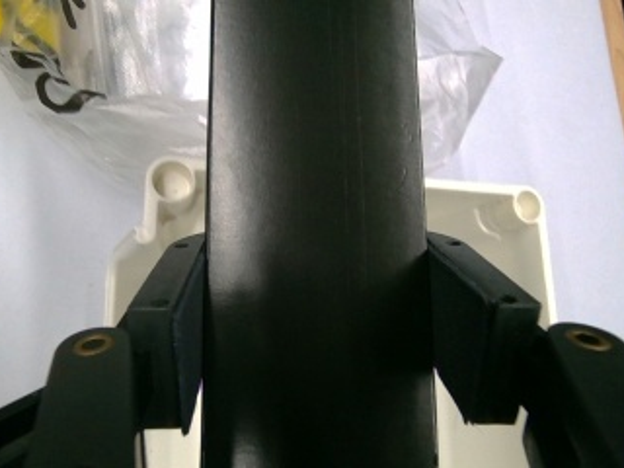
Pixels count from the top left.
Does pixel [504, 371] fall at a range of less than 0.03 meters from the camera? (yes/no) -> no
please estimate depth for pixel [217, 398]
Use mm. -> That's 82 millimeters.
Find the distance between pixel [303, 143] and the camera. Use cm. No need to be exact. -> Pixel [303, 143] sits about 9 centimeters away.
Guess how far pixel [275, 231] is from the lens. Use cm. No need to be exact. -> 9 centimeters or so.
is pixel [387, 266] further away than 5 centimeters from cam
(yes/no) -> yes
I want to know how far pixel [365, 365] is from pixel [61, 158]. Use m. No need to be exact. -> Roughly 0.21 meters in a straight line.
